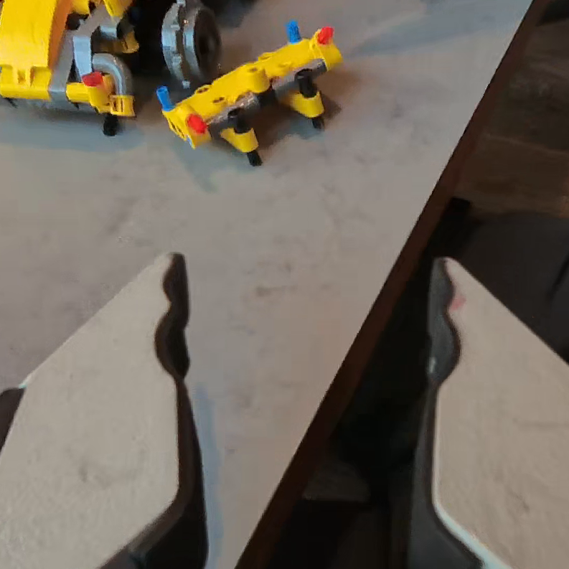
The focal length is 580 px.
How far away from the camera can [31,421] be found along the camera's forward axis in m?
0.086

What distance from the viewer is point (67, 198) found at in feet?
0.818

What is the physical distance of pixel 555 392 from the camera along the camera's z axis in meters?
0.088

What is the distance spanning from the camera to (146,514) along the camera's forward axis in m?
0.071

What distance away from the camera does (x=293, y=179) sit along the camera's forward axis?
23.9 cm
